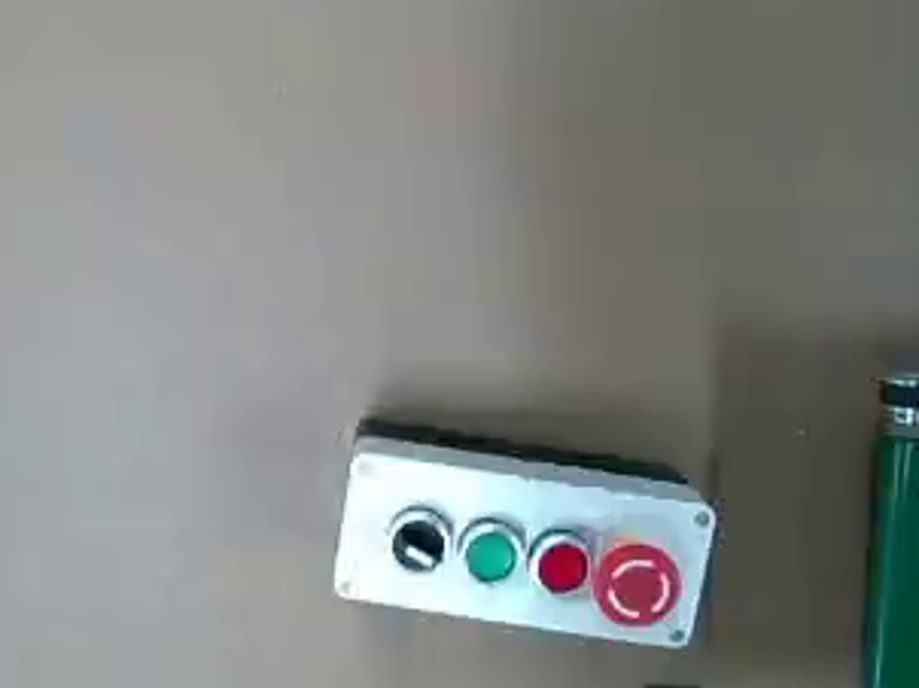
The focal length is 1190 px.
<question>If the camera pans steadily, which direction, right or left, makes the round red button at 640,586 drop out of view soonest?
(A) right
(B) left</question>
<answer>B</answer>
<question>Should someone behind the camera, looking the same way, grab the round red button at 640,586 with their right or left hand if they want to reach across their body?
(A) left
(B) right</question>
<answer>A</answer>
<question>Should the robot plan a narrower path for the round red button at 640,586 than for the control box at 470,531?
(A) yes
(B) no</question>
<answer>A</answer>
